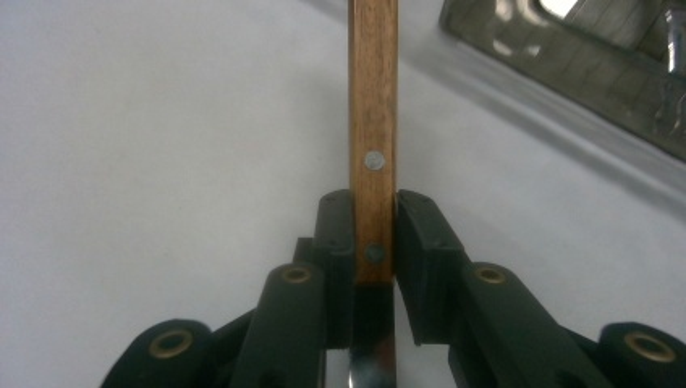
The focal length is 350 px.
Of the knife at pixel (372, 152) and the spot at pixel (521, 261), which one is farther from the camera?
spot at pixel (521, 261)

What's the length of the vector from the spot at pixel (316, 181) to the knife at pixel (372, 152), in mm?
57

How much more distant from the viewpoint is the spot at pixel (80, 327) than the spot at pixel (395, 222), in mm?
34

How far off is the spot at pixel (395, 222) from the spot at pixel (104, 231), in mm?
116

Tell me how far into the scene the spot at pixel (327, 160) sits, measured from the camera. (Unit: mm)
145

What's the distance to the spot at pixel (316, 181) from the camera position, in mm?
142

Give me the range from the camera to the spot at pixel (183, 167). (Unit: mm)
146

